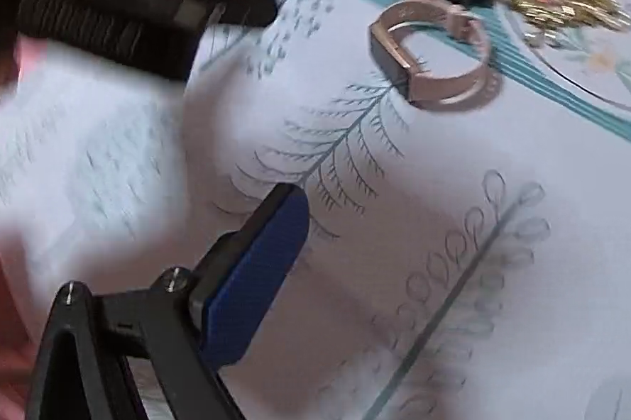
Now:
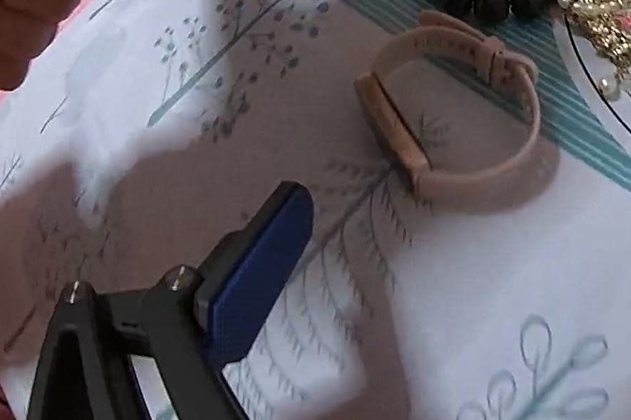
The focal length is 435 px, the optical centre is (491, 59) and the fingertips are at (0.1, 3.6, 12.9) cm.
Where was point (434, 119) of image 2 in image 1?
[419, 56]
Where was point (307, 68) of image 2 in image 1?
[327, 30]
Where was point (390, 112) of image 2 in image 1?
[394, 45]
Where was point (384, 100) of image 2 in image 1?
[389, 38]
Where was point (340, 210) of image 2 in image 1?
[358, 113]
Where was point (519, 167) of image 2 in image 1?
[476, 84]
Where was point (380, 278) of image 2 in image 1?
[387, 151]
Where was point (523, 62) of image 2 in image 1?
[478, 21]
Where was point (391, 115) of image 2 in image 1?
[394, 47]
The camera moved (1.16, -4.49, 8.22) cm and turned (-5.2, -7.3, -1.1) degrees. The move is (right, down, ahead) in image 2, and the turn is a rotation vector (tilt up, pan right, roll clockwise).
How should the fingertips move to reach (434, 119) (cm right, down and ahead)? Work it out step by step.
Same point in image 1: (419, 56)
Lens distortion: small
Corrected for the turn = (419, 56) rotated by (5.2, 7.3, 1.1) degrees = (475, 16)
Parallax in y = 16 − 119 = -103 px
Pixels from centre = 16 − 59 = -43 px
Depth = (focal length × move down − pixels from centre × move ahead) / parallax = (435 × (-4.49) − (-43) × 8.22) / (-103) = (-1953.15 − (-353.46)) / (-103) = -1599.69 / (-103) = 15.5 cm
Right of the camera = (x − centre x) × depth / focal length = (434 − 491) × 15.5 / 435 = -2.0 cm
Down from the camera = (y − centre y) × depth / focal length = (119 − 59) × 15.5 / 435 = 2.1 cm
Offset = (right, down, depth) − fingertips = (-2.0, 2.1, 15.5) − (0.1, 3.6, 12.9) = (-2.1, -1.5, 2.6) cm
Is that point where the fingertips would close? no
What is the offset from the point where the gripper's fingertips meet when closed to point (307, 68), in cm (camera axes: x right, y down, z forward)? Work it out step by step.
Same point in image 1: (327, 30)
Lens distortion: small
Corrected for the turn = (327, 30) rotated by (5.2, 7.3, 1.1) degrees = (387, -11)
Parallax in x = 387 − 307 = 80 px
Pixels from centre = 387 − 491 = -104 px
Depth = (focal length × move right − pixels from centre × move ahead) / parallax = (435 × 1.16 − (-104) × 8.22) / 80 = (504.6 − (-854.88)) / 80 = 1359.48 / 80 = 17.0 cm
Right of the camera ≈ -7.7 cm
Down from the camera ≈ 0.4 cm
Offset = (right, down, depth) − fingertips = (-7.7, 0.4, 17.0) − (0.1, 3.6, 12.9) = (-7.8, -3.2, 4.1) cm
Is that point where the fingertips would close? no
